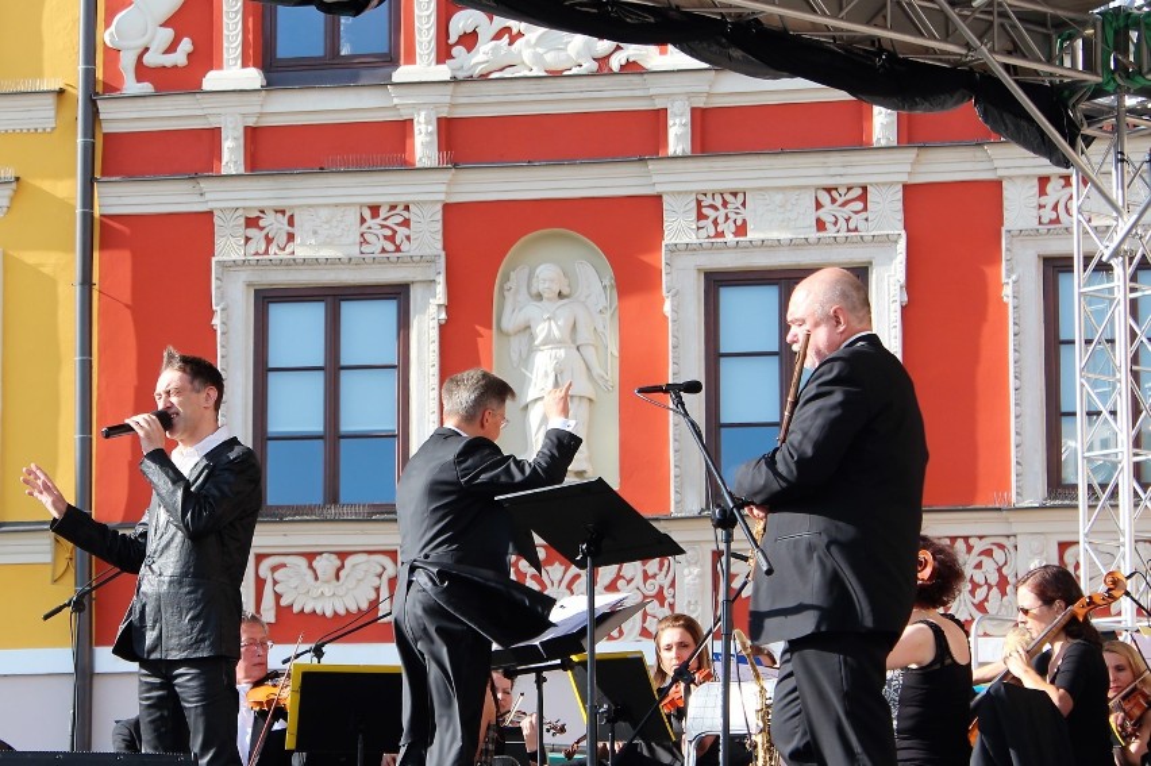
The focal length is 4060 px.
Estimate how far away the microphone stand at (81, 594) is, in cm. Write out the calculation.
Endpoints: (45, 620), (118, 569)
Physical span ≈ 41.6 cm
Apparent span = √((118 − 45)² + (620 − 569)²) = 89 px
Depth = focal length × physical span ÷ apparent span = 4060 × 41.6 ÷ 89 = 1897.7 cm
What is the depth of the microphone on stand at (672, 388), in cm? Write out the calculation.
Endpoints: (636, 388), (702, 387)
Physical span ≈ 24.6 cm
Apparent span = √((702 − 636)² + (388 − 387)²) = 66 px
Depth = focal length × physical span ÷ apparent span = 4060 × 24.6 ÷ 66 = 1513.3 cm
